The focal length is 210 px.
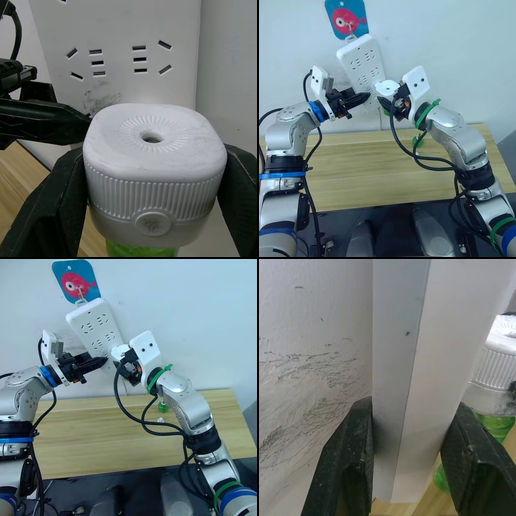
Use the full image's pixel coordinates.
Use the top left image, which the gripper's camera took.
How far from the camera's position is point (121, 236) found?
0.08 metres

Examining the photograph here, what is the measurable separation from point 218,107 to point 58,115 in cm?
10.5

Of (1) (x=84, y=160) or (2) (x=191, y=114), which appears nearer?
(1) (x=84, y=160)

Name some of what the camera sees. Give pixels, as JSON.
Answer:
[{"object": "translucent green bottle", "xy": [139, 249]}]

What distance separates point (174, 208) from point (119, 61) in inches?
3.01

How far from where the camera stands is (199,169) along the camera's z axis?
69 mm

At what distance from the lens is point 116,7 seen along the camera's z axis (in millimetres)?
97

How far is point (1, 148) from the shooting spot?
0.480 feet

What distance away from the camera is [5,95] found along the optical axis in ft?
0.46

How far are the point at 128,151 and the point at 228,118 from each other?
0.10 metres

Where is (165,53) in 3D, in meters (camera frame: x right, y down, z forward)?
(0.019, -0.039, 0.108)

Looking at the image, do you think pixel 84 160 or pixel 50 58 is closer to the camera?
pixel 84 160

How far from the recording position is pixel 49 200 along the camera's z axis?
0.202ft

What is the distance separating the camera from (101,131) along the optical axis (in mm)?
86

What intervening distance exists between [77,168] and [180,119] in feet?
0.17

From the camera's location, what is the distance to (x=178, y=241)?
8.2 centimetres

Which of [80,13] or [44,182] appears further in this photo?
[80,13]

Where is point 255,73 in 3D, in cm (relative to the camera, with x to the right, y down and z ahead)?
(7.5, -3.2, 12.2)
